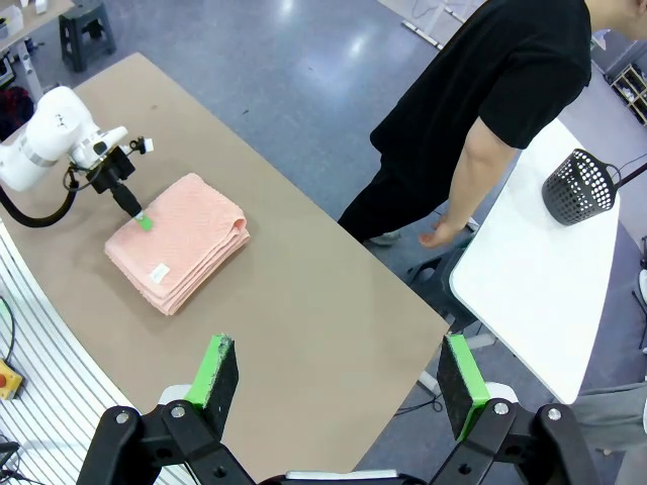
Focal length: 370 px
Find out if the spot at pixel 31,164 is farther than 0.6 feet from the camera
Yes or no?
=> yes
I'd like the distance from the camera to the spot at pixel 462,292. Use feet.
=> 2.9 feet
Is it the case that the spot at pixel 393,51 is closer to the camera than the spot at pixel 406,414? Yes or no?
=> no
